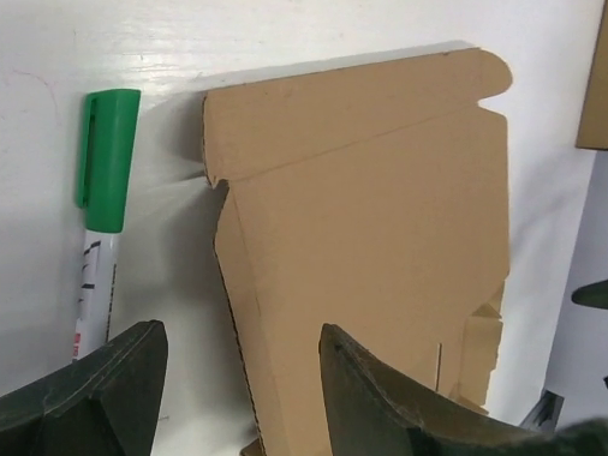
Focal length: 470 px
white marker (x, y): (x=105, y=225)
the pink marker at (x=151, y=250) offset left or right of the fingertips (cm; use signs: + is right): not visible
